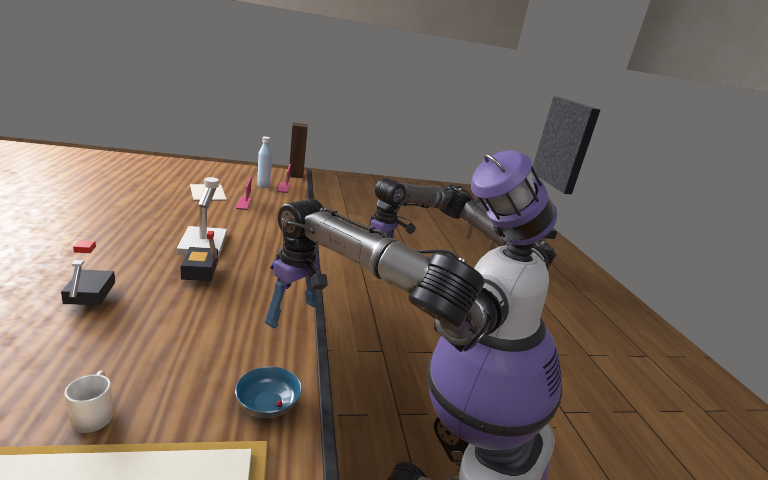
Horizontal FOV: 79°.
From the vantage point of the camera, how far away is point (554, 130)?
3.175 m

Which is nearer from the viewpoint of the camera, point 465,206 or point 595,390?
point 465,206

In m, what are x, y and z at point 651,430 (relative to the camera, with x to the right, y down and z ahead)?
(1.306, 0.930, 2.257)

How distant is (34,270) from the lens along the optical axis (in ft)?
4.515

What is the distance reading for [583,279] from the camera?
3.731 meters

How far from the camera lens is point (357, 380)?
225.4 cm

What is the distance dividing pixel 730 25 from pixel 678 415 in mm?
4221

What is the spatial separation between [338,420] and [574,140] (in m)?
2.209

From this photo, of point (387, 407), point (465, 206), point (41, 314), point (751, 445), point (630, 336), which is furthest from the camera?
point (630, 336)

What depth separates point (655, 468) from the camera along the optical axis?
204.1 centimetres

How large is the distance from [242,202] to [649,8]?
5.933m

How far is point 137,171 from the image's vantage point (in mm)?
2259

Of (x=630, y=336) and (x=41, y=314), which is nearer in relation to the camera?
(x=41, y=314)

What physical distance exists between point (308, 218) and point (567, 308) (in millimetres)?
2851

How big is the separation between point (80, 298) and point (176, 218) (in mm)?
671

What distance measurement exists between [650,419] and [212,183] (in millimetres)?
2344

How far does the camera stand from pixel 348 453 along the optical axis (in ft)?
6.105

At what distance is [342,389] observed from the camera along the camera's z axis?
2.182 meters

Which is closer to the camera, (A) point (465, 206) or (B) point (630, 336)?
(A) point (465, 206)

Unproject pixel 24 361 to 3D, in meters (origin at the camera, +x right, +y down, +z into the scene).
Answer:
(-0.817, 0.276, 1.050)

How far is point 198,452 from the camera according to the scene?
2.890ft

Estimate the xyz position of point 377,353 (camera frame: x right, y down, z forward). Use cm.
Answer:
(-3.5, 60.6, 246.6)

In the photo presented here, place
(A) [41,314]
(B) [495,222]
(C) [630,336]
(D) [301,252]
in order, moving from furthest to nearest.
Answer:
(C) [630,336], (A) [41,314], (B) [495,222], (D) [301,252]
